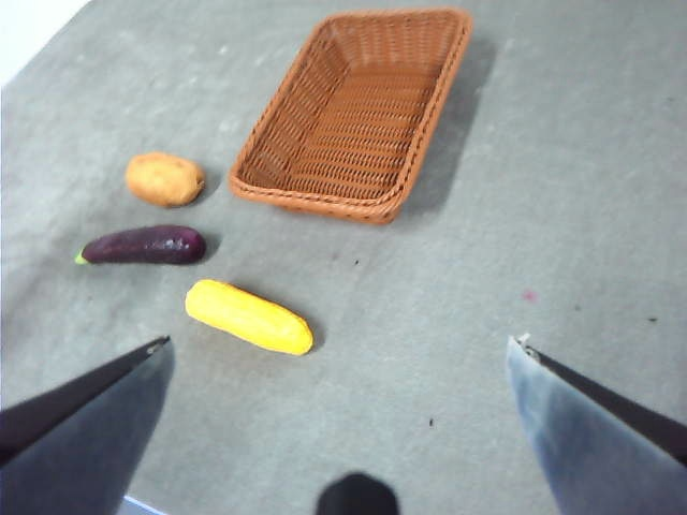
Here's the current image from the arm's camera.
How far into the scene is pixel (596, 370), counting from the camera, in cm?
36.0 centimetres
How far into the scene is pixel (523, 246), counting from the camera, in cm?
42.7 centimetres
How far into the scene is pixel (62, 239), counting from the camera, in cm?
58.3 centimetres
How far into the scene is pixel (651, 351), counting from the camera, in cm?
35.8 centimetres
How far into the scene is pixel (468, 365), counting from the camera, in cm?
38.5 centimetres
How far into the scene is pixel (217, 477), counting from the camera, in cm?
38.9 centimetres
